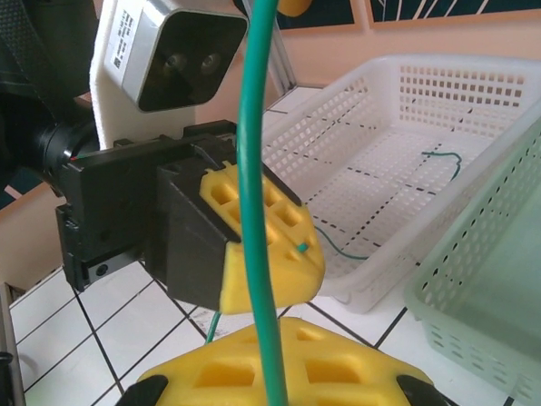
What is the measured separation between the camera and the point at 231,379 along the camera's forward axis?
72 millimetres

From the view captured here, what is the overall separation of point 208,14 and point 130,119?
61mm

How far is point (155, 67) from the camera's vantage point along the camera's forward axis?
121mm

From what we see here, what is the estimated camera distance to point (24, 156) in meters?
0.198

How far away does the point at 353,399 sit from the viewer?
57 millimetres

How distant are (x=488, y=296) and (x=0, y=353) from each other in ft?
1.919

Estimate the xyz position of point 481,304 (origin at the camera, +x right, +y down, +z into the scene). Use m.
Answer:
(0.185, 0.089, 0.310)

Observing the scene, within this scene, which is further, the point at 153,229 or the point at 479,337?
the point at 479,337

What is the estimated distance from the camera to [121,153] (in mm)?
140

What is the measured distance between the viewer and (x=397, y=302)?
343 millimetres

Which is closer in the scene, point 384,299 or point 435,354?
point 435,354

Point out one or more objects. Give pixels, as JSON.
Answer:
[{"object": "short green wire", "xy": [440, 153]}]

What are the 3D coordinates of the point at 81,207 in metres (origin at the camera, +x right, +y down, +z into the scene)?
(-0.070, 0.002, 0.133)

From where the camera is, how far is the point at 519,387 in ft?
0.764

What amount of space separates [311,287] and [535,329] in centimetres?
25.1

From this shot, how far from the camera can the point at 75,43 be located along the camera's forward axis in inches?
6.84

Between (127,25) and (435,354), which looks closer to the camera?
(127,25)

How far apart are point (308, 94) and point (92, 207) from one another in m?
0.690
